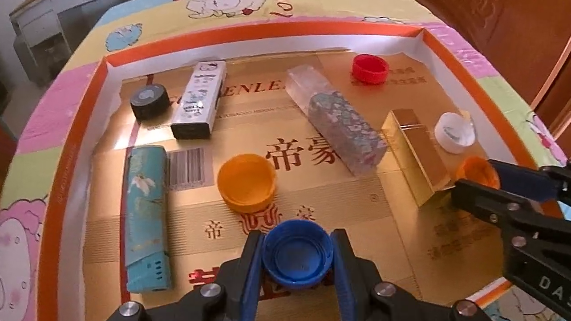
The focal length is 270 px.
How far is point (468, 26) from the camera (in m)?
0.507
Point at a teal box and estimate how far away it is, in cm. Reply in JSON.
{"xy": [147, 217], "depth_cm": 12.0}
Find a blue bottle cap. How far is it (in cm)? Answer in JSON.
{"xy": [296, 256], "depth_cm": 11.6}
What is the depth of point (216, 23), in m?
0.269
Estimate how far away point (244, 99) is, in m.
0.188
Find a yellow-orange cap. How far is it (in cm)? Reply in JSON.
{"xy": [245, 182], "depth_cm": 13.8}
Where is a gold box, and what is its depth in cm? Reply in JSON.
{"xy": [414, 158], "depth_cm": 14.8}
